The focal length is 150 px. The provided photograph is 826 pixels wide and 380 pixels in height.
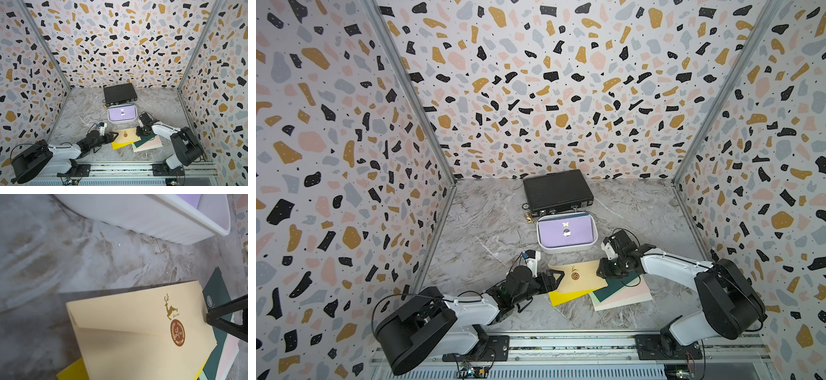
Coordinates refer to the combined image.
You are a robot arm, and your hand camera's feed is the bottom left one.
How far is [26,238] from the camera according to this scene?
0.110 metres

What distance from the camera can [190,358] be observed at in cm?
17.3

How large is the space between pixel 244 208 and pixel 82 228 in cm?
74.6

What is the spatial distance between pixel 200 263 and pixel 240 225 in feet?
1.728

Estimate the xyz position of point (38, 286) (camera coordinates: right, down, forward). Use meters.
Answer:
(-0.051, 0.001, 0.107)

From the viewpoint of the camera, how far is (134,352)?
4.94 inches

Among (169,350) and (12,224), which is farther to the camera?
(169,350)

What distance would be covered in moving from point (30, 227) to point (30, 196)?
0.019 m

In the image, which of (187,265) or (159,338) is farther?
(187,265)

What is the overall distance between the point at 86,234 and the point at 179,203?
0.242 feet

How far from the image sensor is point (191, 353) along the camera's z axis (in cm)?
17.7

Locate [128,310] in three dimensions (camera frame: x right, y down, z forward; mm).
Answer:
(5, 20, 133)

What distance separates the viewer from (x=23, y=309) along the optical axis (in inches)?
3.91

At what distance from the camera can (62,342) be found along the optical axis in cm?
10.6

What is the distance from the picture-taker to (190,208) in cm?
12.0

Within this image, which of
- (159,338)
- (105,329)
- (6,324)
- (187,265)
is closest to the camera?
(6,324)

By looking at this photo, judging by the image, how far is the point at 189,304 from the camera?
0.200m
